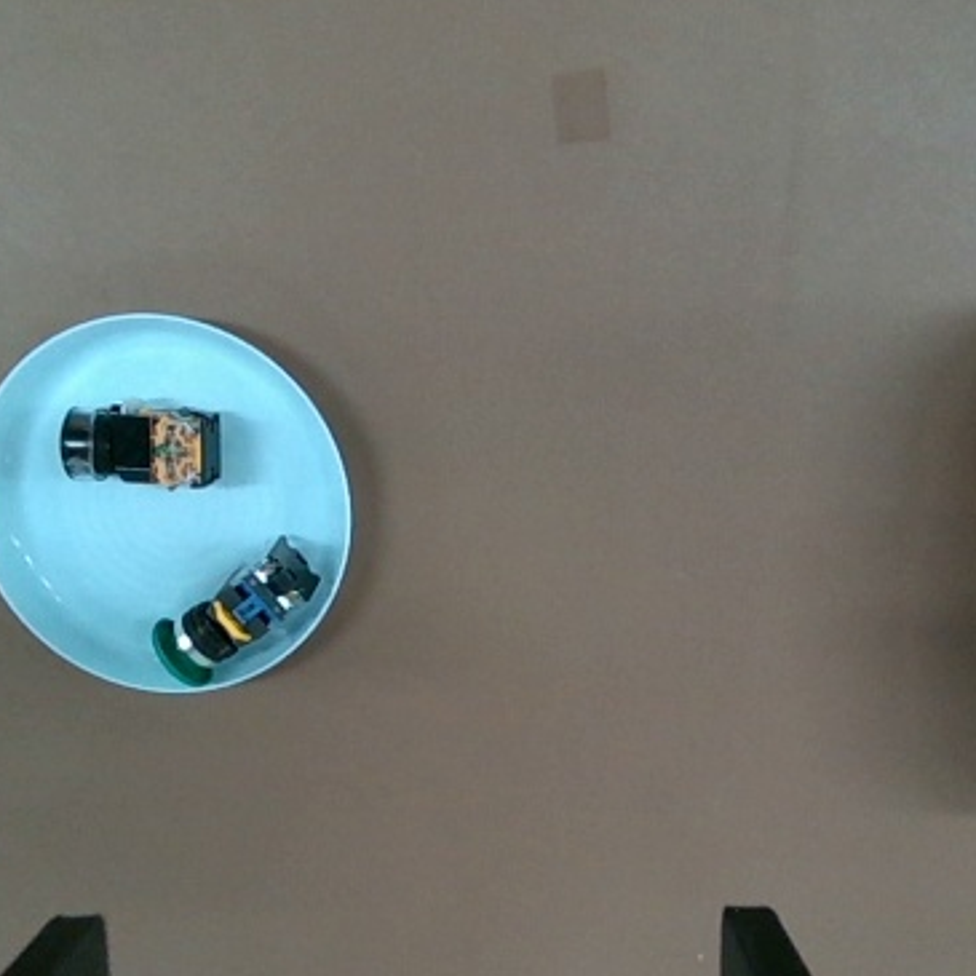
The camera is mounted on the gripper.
In an unaltered print of this photo, which half, right or left, should you tell a friend to check for the orange switch?
(1) left (2) right

(1)

Pushing the orange switch leftward: does that bring it nearer the image centre?
(1) no (2) yes

(1)

Would the blue dish at (52, 584) have to move rightward in the picture to reach its centre?
(1) yes (2) no

(1)

